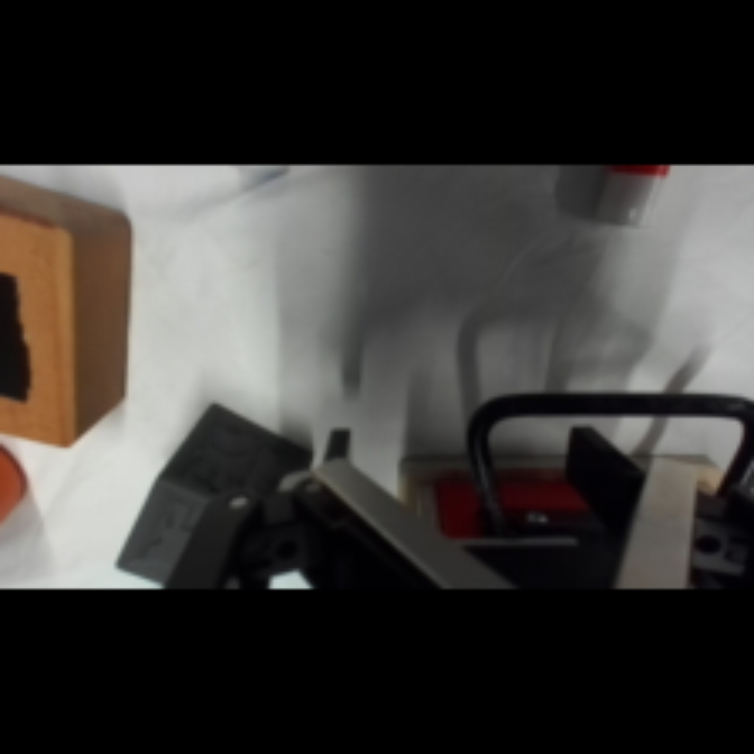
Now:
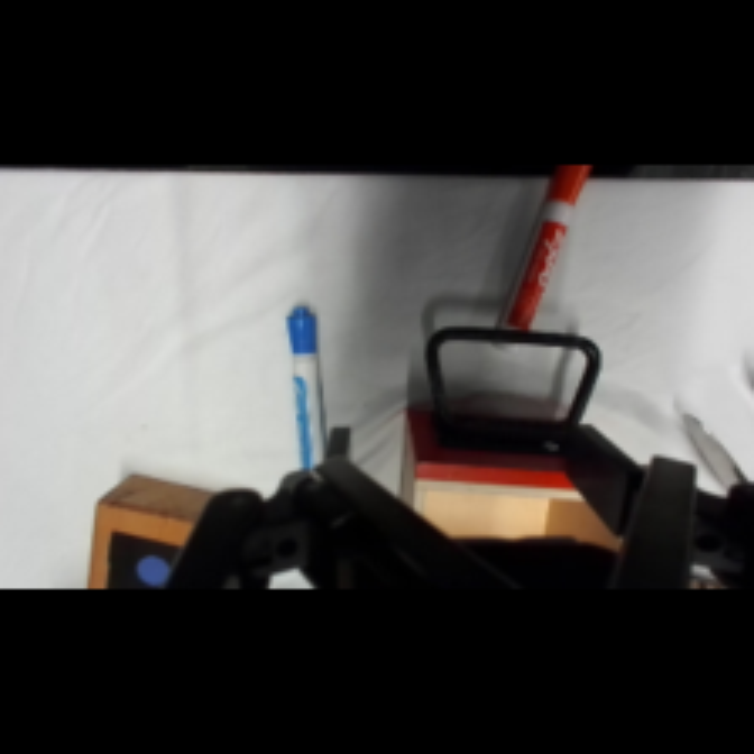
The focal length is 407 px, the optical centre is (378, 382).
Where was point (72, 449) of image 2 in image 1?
out of view
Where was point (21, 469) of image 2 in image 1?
out of view
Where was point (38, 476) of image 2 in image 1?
out of view
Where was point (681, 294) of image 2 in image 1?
out of view
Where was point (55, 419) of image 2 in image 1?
out of view
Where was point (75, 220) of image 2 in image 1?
out of view
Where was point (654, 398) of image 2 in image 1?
out of view
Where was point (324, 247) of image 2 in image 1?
out of view
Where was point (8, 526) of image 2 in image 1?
out of view
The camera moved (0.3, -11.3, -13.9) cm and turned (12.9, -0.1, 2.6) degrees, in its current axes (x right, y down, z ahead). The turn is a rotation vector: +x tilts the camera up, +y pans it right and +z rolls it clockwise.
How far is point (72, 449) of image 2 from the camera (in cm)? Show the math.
Same point in image 1: out of view, so can't triangulate
Depth by eye ≈ 29.9 cm
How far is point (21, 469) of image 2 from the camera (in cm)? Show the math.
Same point in image 1: out of view, so can't triangulate
Depth by eye ≈ 30.3 cm
